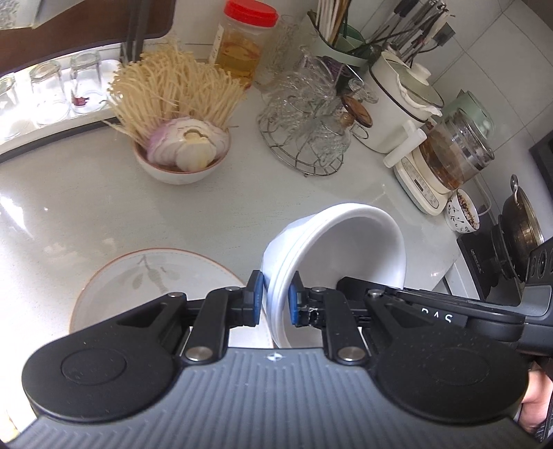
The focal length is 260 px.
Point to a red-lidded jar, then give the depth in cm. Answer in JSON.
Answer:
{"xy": [244, 45], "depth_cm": 35.6}

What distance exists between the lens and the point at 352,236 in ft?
0.64

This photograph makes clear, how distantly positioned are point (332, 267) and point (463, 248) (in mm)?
563

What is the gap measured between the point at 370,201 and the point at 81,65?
0.53 meters

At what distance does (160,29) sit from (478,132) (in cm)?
64.0

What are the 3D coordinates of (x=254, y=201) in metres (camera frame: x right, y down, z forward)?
(-0.029, -0.021, 0.351)

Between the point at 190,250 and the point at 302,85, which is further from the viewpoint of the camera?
the point at 302,85

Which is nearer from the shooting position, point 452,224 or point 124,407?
point 124,407

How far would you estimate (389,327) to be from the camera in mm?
70

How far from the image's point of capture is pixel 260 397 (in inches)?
1.80

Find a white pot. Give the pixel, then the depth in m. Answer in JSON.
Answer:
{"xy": [396, 101], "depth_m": 0.427}

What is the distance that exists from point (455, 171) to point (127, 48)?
0.67 metres

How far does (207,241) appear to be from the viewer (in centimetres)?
29.7

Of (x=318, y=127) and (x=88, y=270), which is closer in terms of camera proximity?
(x=88, y=270)

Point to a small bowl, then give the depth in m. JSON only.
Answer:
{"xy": [179, 172], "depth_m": 0.245}

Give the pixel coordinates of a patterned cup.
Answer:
(462, 211)

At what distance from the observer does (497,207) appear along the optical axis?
0.81 meters

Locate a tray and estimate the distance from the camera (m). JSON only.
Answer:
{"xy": [68, 127], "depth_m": 0.255}

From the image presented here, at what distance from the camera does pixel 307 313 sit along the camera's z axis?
103 mm

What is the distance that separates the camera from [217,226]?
1.022 feet

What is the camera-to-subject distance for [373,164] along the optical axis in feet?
1.71

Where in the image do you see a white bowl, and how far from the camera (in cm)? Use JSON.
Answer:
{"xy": [349, 242], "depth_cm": 20.0}

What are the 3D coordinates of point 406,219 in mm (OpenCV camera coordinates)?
(271, 4, 490)
